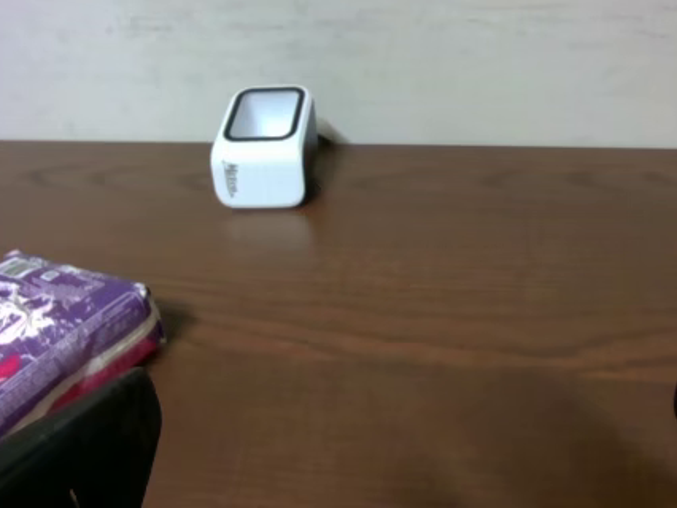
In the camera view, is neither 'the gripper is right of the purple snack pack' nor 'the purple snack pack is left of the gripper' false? yes
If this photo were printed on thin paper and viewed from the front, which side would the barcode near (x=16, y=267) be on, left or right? left
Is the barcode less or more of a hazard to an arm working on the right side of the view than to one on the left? less
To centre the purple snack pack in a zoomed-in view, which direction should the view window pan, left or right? left
